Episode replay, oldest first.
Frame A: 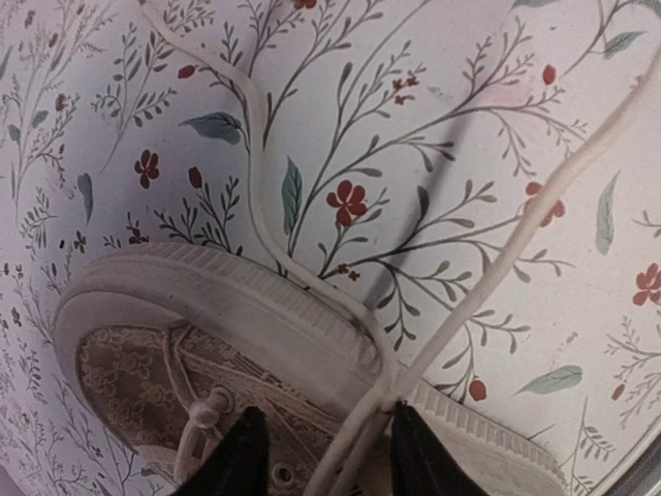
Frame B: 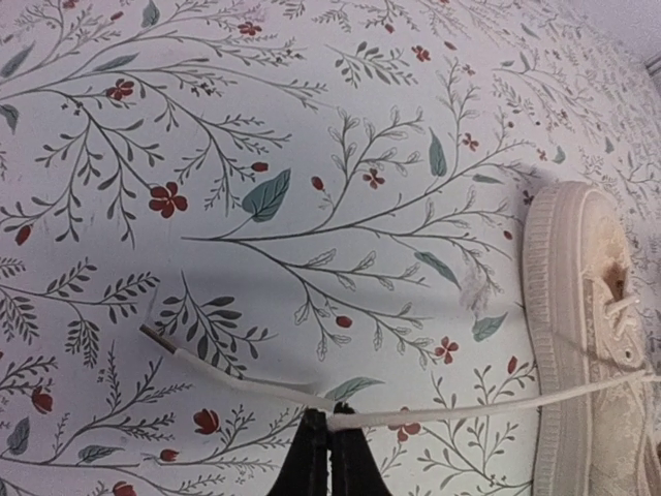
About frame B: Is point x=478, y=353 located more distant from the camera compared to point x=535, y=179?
No.
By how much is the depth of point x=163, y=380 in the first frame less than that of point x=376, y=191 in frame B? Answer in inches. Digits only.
3.4
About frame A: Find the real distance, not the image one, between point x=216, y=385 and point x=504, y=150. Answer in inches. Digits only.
4.9
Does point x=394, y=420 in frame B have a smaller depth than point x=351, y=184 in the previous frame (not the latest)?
No.
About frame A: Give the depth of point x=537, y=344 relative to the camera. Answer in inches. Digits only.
4.6
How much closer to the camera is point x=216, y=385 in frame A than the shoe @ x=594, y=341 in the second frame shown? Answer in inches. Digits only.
2.3
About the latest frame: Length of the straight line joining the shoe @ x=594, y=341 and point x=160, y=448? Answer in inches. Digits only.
9.1
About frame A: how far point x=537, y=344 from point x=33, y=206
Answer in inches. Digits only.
11.4
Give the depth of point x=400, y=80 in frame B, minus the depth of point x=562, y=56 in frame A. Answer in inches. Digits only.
4.7
